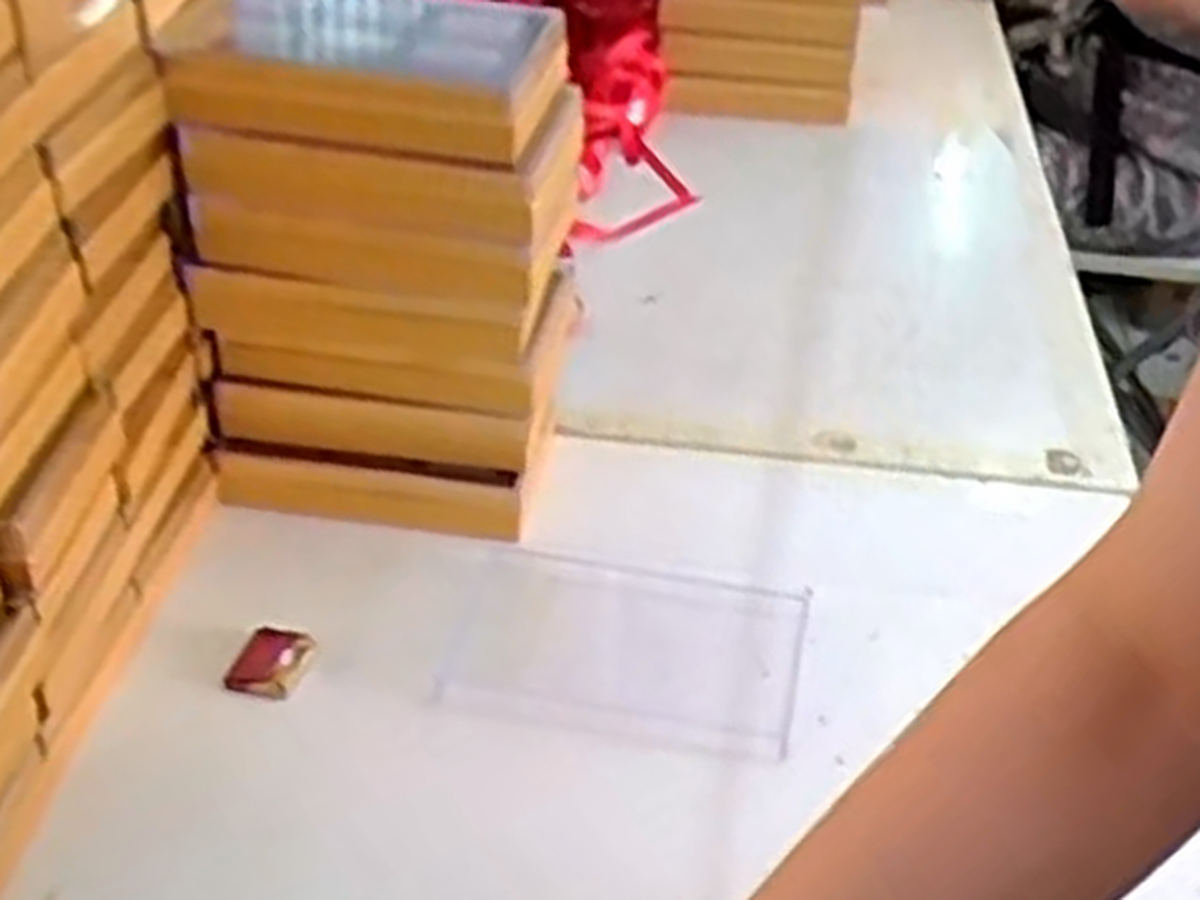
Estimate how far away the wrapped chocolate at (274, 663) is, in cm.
66.9
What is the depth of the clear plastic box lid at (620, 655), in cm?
69.5
